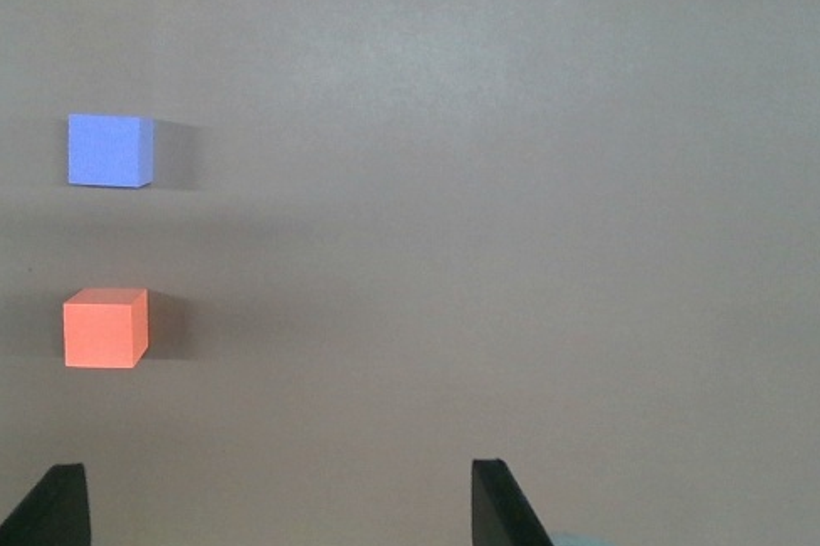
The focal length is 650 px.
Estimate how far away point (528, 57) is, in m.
0.611
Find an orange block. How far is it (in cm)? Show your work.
Position in the image: (105, 318)
Opposite edges: (64, 328), (147, 328)
Size in the image = 147 - 64 = 83 px
True size ≈ 7.3 cm
Depth = focal length × true size / size in the image = 650 × 7.3 / 83 = 57.2 cm
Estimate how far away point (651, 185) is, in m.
0.635
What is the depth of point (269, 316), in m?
0.649
